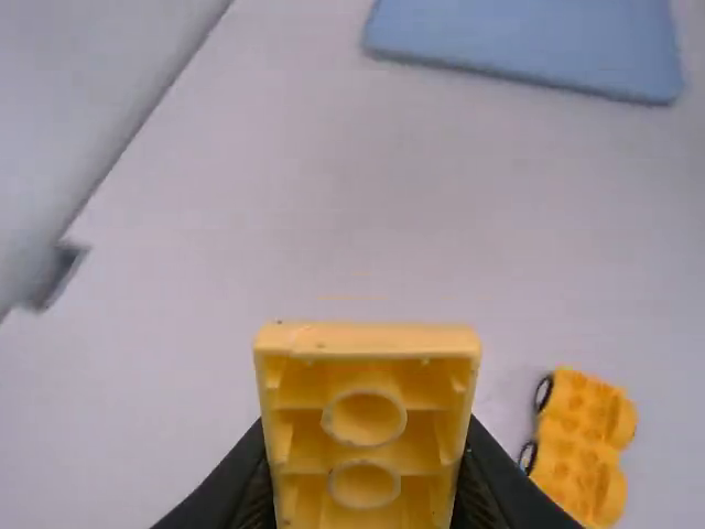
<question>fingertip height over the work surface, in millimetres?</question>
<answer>223 millimeters</answer>
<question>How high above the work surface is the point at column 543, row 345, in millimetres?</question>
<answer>0 millimeters</answer>
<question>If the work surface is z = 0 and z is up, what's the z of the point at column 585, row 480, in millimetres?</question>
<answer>27 millimeters</answer>
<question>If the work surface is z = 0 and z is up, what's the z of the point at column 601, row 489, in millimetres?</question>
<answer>29 millimeters</answer>
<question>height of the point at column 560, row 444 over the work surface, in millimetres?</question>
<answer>26 millimeters</answer>
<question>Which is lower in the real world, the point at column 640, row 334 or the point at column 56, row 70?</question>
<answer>The point at column 640, row 334</answer>
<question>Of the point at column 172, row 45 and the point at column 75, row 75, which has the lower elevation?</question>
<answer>The point at column 172, row 45</answer>
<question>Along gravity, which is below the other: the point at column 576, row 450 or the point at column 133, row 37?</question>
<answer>The point at column 576, row 450</answer>
